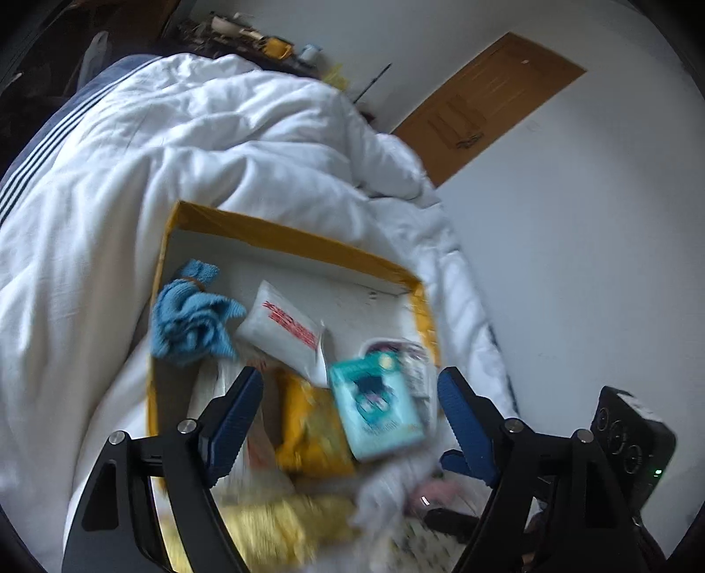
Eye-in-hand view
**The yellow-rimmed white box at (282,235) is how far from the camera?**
22.0 cm, roughly.

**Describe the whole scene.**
An open box with yellow-orange edges sits on a rumpled white duvet, holding a bundled blue cloth and several packets. Black gripper fingers reach in from the bottom of the view. A pale wall, a brown wooden panel and some clutter are in the background.

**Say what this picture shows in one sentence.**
A gripper is held over an open box of packets and other small items lying on a bed with white bedding.

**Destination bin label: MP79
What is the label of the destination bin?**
Bin MP79

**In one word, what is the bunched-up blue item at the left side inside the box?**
Cloth

